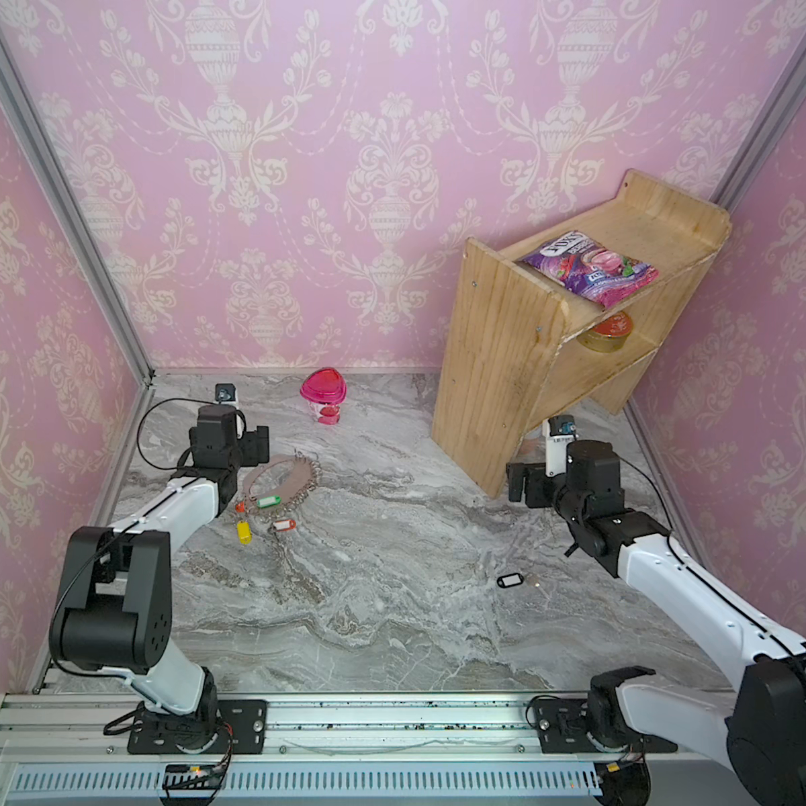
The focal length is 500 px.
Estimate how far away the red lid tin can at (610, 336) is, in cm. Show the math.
Endpoints: (586, 349), (633, 322)
Real size ≈ 10.1 cm
Size in pixels = √((633 - 586)² + (349 - 322)²) = 54 px
Depth = focal length × real size / size in pixels = 500 × 10.1 / 54 = 93.5 cm
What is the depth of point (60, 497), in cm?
93.4
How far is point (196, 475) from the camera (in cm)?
68.9
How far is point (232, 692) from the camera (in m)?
0.787
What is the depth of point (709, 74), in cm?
78.0
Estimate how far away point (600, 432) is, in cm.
111.9
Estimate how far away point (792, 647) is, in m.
0.432
